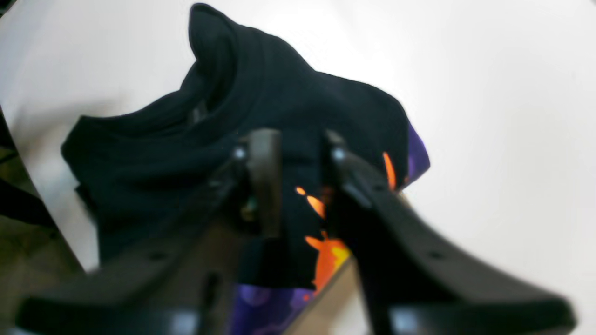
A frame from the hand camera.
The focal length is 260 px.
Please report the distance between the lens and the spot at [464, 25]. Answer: 0.283m
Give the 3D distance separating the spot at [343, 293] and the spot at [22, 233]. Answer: 1.474m
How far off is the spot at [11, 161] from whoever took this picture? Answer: 1.074m
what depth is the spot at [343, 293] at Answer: 0.200m
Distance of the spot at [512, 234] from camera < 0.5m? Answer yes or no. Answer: Yes
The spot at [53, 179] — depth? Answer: 0.245m
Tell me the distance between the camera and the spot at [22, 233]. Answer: 1.048m
